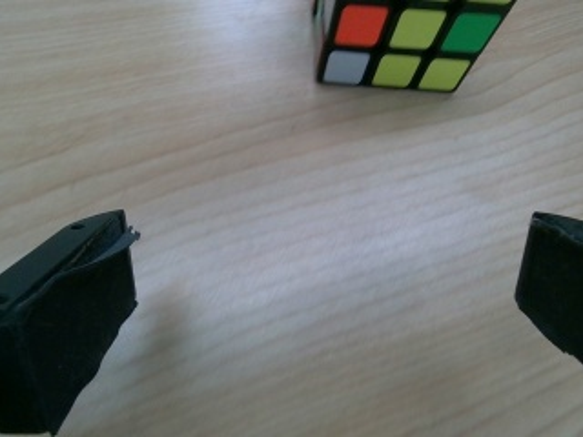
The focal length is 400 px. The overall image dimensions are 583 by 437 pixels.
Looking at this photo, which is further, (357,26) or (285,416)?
(357,26)

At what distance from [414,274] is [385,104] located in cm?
6.8

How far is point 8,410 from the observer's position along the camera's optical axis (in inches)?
2.32

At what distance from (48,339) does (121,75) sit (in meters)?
0.118

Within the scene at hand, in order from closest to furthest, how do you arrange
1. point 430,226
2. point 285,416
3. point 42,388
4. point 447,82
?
point 42,388, point 285,416, point 430,226, point 447,82

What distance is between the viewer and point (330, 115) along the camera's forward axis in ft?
0.488

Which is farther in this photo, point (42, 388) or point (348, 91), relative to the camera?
point (348, 91)

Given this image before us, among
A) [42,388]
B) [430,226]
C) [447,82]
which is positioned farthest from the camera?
[447,82]

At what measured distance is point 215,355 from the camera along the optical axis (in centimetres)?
10.8

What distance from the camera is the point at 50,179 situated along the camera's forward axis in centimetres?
12.8

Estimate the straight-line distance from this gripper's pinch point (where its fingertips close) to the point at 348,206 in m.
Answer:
0.024

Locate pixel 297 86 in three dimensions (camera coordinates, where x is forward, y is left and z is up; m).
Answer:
(0.154, -0.002, 0.051)

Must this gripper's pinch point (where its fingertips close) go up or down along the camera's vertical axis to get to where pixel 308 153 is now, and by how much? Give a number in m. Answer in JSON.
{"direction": "up", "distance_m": 0.025}

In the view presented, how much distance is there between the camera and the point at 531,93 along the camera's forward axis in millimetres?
163

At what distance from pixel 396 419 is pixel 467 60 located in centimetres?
12.3

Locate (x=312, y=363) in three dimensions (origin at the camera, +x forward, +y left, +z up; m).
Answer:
(0.110, -0.006, -0.040)

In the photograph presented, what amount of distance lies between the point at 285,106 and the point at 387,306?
0.266 feet

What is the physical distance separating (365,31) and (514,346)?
110 mm

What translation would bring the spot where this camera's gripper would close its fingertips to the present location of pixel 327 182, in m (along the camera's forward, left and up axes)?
(0.024, -0.004, 0.014)

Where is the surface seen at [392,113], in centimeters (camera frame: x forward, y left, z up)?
(15.2, -3.9, 4.0)

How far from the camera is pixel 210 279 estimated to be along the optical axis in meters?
0.118

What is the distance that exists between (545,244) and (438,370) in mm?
51

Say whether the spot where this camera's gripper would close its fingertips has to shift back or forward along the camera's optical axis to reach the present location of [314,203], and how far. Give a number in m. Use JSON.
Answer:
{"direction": "forward", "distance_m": 0.020}

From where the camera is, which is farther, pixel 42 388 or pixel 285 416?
pixel 285 416

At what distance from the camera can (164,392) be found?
4.07 inches

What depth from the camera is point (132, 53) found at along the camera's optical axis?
0.154 m

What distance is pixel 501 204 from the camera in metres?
0.138
